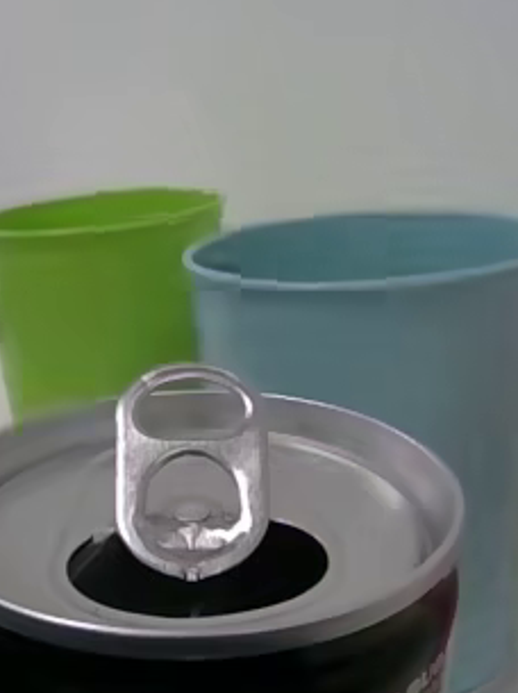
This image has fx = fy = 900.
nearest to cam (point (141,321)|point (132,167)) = point (141,321)
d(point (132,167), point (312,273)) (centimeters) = 37
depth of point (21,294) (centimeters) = 52
